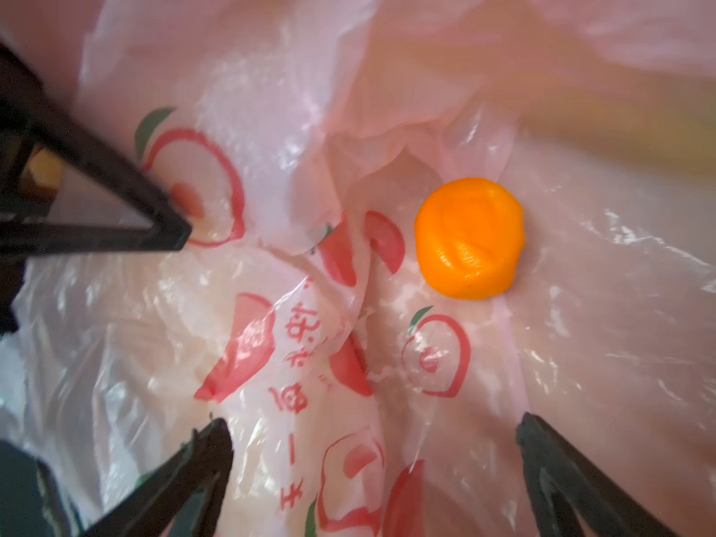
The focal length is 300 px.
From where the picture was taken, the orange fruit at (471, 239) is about 186 millimeters away.
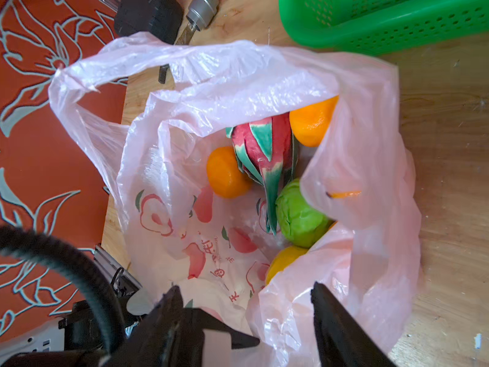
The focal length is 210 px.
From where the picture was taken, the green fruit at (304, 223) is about 213 millimeters away.
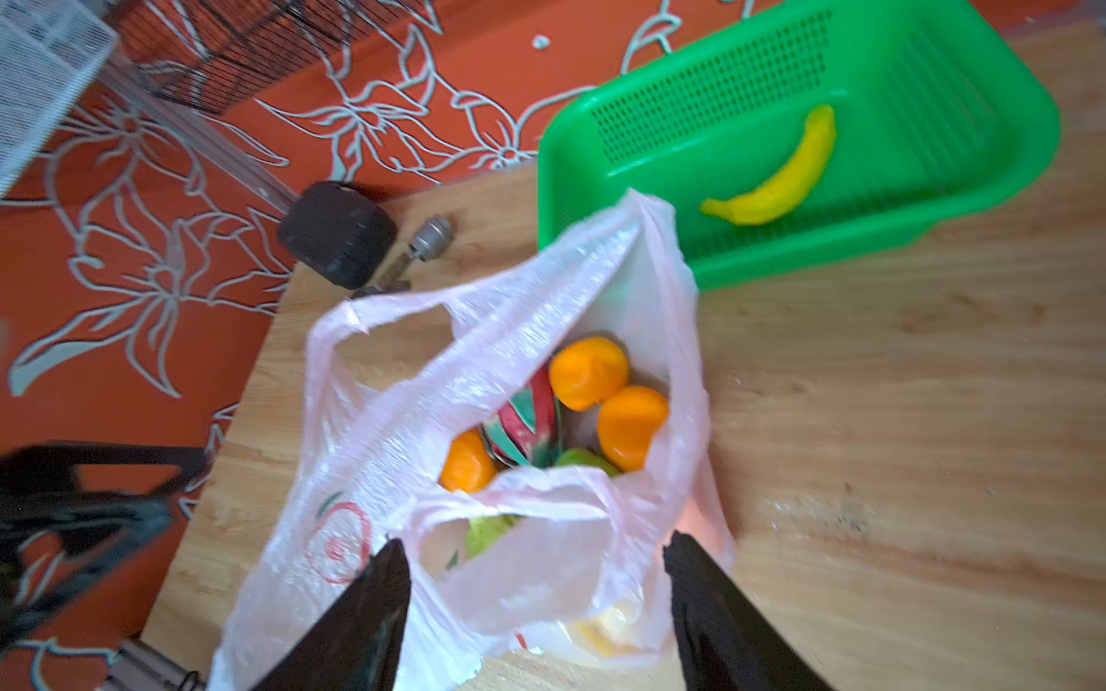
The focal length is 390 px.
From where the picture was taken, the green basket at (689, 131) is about 468 millimeters away.
